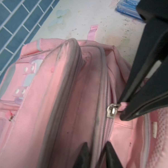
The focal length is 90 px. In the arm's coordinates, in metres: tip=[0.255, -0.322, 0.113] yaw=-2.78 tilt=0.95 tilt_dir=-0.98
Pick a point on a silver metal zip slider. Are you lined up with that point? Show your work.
Silver metal zip slider: at (112, 110)
Spot straight below the gripper: (96, 146)
Offset right in the picture: about 0.019 m
Offset up in the picture: about 0.030 m
Picture right, in the arm's axes = (cos(yaw), sin(yaw)) = (cos(-2.78), sin(-2.78)) = (-0.935, -0.354)
Picture up, in the arm's axes = (-sin(yaw), cos(yaw)) = (0.354, -0.935)
Move = offset right * picture right + offset up * picture up = 0.019 * (-0.935, -0.354) + 0.030 * (0.354, -0.935) = (-0.007, -0.035) m
New position = tip + move = (0.255, -0.322) + (-0.007, -0.035) = (0.248, -0.357) m
Length of the move = sqrt((-0.007)^2 + (-0.035)^2) = 0.036 m
Lined up (within 0.02 m)? 0.036 >= 0.02, so no
